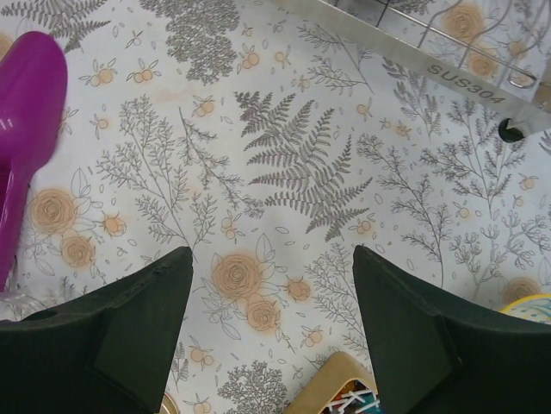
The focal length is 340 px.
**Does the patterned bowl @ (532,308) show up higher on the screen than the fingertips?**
no

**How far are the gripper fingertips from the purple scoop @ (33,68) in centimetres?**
27.3

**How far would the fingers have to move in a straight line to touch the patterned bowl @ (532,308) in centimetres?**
26.4

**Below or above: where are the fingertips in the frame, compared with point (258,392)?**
above

